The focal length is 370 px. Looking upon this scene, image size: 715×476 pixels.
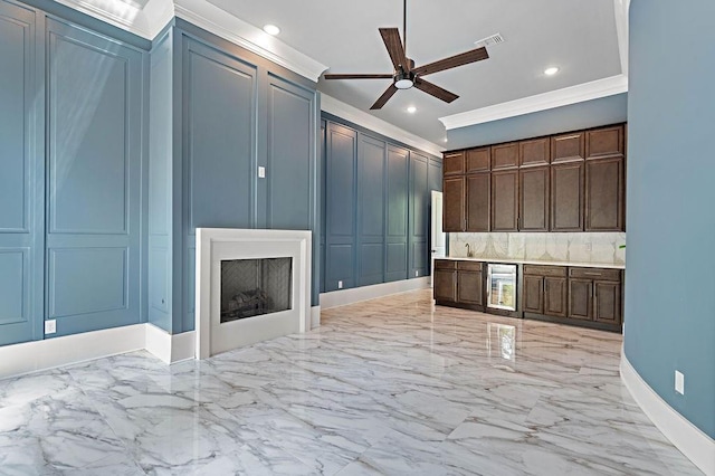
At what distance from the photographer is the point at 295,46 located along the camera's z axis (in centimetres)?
414

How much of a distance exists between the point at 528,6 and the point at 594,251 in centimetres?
342

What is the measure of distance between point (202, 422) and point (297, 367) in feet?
3.57

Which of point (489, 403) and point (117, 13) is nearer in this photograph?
point (489, 403)

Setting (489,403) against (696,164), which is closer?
(696,164)

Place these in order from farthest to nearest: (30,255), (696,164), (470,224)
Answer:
(470,224)
(30,255)
(696,164)

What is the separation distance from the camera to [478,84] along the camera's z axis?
500 cm

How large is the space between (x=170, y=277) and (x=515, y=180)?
4821 mm

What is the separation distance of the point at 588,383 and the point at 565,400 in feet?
1.56

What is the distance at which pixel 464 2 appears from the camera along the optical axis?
3303mm

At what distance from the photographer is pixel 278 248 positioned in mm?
4188

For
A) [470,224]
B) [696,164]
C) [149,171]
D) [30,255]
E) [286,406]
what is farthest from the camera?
[470,224]

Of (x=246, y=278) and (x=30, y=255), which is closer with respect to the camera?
(x=30, y=255)

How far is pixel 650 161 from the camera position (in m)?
2.55

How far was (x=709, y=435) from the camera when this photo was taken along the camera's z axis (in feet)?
6.02

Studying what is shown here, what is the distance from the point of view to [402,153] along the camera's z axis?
7527mm

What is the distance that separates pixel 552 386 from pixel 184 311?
325cm

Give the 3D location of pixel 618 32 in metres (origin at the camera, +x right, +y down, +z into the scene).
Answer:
(2.65, -2.08, 3.72)

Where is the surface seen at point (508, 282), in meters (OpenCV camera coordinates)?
(2.24, 0.65, 5.43)

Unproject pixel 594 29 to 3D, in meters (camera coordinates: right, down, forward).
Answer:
(2.40, -2.10, 3.70)

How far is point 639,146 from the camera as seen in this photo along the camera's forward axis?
278cm

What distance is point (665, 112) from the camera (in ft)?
7.69

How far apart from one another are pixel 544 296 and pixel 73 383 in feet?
17.4
